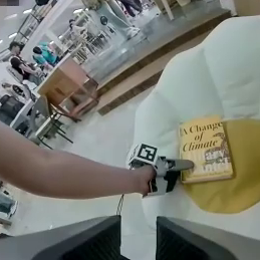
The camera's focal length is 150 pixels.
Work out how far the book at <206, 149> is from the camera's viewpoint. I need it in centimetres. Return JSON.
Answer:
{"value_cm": 46.1}
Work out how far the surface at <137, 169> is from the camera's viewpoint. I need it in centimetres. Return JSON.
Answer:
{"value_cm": 42.7}
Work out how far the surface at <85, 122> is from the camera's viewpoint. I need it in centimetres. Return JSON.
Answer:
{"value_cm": 211.7}
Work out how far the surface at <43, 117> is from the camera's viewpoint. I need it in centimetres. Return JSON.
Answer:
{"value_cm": 220.5}
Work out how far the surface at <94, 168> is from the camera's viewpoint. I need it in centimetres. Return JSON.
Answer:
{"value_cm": 35.8}
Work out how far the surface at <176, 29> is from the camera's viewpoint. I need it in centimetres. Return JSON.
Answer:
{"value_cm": 158.2}
